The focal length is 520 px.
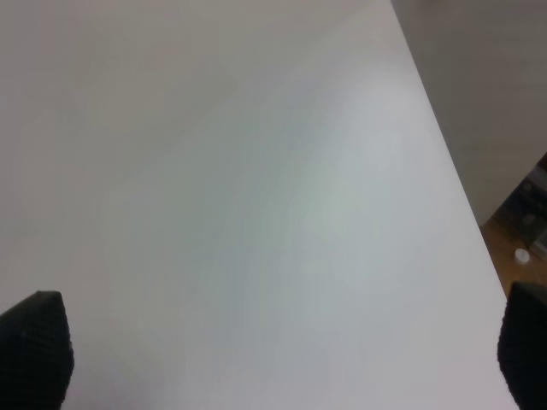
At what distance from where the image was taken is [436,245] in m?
0.36

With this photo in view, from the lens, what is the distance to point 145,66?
1.442 ft

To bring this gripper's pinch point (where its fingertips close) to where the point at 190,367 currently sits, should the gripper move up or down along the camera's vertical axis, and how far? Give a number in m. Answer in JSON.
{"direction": "down", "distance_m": 0.059}

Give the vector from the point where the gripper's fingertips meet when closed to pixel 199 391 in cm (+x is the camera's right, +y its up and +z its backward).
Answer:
(-4.3, -7.0, -16.1)

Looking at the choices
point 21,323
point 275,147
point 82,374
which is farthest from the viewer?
point 275,147

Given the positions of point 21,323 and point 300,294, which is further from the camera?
point 300,294

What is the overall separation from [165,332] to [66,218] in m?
0.10

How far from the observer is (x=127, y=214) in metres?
0.35

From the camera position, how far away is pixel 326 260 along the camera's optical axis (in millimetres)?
340

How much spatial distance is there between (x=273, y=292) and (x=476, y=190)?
2.464 feet

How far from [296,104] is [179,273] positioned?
0.598ft

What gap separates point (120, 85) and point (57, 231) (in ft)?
0.47

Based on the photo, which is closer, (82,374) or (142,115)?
(82,374)

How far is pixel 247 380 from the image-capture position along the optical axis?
28.7 centimetres

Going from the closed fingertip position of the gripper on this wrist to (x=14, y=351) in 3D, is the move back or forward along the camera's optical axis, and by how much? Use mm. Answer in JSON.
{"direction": "back", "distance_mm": 24}

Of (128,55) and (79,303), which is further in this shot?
(128,55)

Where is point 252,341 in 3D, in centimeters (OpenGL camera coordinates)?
(-1.3, -7.8, -30.1)

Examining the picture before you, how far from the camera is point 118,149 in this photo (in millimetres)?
380

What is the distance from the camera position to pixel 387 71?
0.47m

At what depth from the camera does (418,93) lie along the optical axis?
1.488 ft

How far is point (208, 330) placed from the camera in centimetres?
30.3

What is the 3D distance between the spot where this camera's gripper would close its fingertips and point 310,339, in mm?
193

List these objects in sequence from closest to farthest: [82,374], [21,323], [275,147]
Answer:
1. [21,323]
2. [82,374]
3. [275,147]

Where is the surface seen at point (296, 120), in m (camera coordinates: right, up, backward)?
(0.017, 0.068, -0.418)

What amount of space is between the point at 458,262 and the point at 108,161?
0.25 metres

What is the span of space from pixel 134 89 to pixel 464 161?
658 mm

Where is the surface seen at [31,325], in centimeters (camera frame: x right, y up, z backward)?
(-4.7, -2.3, -10.2)
